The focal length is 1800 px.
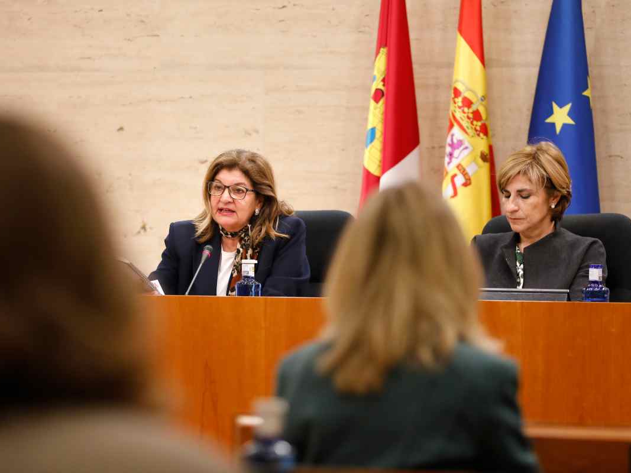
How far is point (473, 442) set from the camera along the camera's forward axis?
3.06 metres

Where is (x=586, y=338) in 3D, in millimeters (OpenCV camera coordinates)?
(885, 333, 5885)

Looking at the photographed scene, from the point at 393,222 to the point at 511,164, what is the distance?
5.24 m

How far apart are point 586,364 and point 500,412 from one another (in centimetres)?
287

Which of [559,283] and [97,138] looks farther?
[97,138]

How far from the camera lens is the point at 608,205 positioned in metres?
10.7

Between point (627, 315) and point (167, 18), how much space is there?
6.09 metres

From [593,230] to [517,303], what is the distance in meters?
2.34

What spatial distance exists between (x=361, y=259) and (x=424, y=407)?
33cm

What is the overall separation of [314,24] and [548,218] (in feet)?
10.9

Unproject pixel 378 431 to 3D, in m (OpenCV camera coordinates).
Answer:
(0.11, 0.33, 3.07)

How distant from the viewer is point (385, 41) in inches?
415

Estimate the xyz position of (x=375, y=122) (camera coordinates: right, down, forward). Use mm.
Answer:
(347, -665, 10465)

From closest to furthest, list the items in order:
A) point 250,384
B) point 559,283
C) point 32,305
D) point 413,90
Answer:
point 32,305 → point 250,384 → point 559,283 → point 413,90

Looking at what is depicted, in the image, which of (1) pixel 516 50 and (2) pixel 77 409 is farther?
(1) pixel 516 50

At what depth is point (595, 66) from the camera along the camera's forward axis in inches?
422

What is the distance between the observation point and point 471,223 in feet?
32.6

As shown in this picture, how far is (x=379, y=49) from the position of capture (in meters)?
10.5

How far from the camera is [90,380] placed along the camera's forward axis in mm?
1593

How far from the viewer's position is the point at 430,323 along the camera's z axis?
3069 millimetres

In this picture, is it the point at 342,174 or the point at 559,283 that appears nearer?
the point at 559,283

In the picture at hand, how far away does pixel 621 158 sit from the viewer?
1066 cm

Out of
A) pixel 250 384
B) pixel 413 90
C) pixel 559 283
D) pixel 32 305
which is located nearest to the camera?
pixel 32 305
